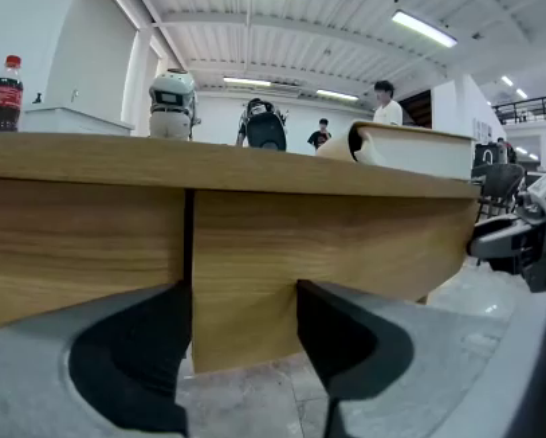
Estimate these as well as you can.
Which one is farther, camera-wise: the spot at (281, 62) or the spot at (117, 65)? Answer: spot at (281, 62)
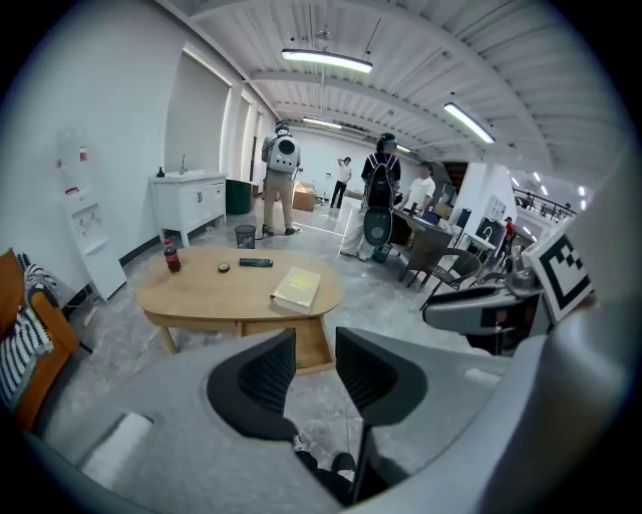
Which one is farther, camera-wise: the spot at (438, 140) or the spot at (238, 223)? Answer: spot at (438, 140)
